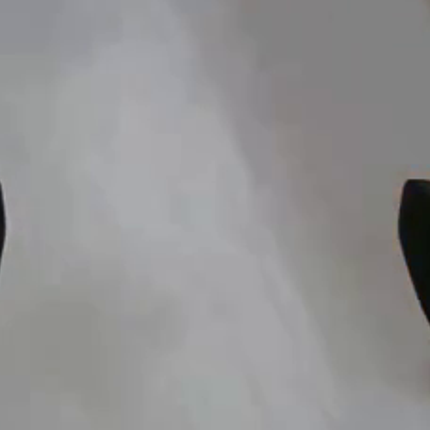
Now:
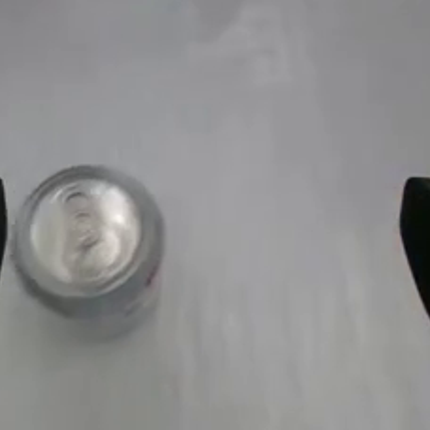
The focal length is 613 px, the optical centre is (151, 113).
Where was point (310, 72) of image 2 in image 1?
[33, 6]
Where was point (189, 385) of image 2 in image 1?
out of view
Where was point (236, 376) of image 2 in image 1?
[2, 317]
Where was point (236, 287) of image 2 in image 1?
out of view
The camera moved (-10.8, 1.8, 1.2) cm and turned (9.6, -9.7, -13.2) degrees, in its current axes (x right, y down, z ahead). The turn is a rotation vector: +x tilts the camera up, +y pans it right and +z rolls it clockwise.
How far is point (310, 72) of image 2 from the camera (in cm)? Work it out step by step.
In image 1: (33, 6)
Lens distortion: small
Corrected for the turn = (33, 6) rotated by (-9.6, 9.7, 13.2) degrees = (154, 98)
Shift in x = 154 − 310 = -156 px
Pixels from centre = 154 − 151 = 3 px
Depth = (focal length × move right − pixels from centre × move ahead) ÷ shift = (613 × (-10.8) − 3 × 1.2) ÷ (-156) = (-6620.4 − 3.6) ÷ (-156) = -6624 ÷ (-156) = 42.5 cm
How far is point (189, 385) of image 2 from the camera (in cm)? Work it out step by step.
In image 1: out of view, so can't triangulate
Estimated depth ≈ 33.6 cm
